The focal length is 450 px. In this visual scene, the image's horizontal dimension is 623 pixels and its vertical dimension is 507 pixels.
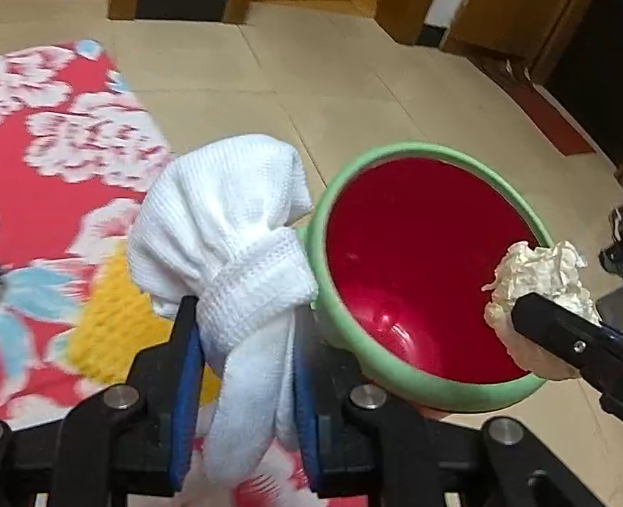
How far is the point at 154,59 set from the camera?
1299 mm

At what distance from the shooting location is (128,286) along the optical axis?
0.210 metres

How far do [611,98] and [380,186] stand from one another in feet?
7.994

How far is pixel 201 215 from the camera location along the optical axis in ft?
0.339

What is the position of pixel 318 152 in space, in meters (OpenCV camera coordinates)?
(0.022, -0.285, 1.270)

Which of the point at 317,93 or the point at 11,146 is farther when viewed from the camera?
the point at 317,93

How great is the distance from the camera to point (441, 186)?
44.3 cm

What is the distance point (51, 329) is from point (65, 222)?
70mm

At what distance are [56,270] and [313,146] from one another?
1.121 m

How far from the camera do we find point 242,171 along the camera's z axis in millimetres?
107

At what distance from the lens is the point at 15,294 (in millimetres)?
197

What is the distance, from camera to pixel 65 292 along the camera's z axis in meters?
0.210

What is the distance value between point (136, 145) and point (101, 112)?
46 millimetres

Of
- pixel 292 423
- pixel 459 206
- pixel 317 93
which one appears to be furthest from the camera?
pixel 317 93

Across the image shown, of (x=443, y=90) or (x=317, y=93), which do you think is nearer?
(x=317, y=93)

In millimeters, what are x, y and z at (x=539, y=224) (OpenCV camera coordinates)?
(224, -22, 402)

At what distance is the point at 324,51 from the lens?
5.512 feet

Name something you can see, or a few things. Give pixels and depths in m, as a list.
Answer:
- white knotted sock (235, 239): 0.101 m
- bin (433, 390): 0.278 m
